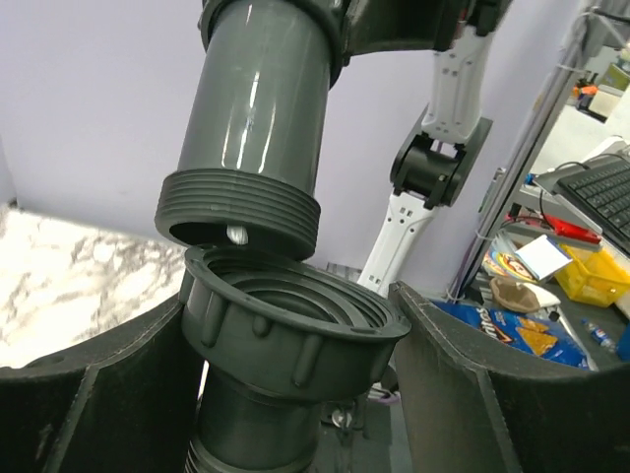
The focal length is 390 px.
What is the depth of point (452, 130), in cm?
47.3
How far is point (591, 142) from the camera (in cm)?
309.4
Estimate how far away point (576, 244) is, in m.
1.30
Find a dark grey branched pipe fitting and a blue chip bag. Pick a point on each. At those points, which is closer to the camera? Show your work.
Dark grey branched pipe fitting: at (246, 174), depth ≈ 11.5 cm
Blue chip bag: at (541, 339), depth ≈ 78.7 cm
Depths: 11.5 < 78.7
Answer: dark grey branched pipe fitting
